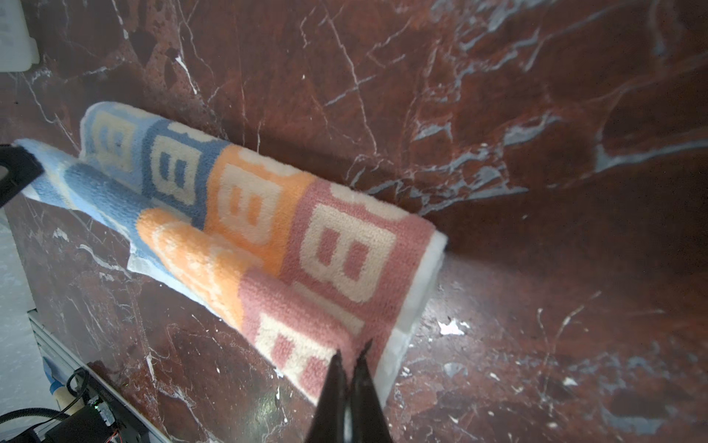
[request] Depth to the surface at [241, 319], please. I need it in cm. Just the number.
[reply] 11.2
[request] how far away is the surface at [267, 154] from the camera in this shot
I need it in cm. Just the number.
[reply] 15.5
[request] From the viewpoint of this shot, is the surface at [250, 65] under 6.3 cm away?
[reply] no
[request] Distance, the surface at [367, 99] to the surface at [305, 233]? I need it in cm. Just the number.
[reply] 6.9
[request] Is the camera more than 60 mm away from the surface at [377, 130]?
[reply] yes
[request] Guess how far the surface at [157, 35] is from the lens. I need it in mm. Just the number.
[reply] 172
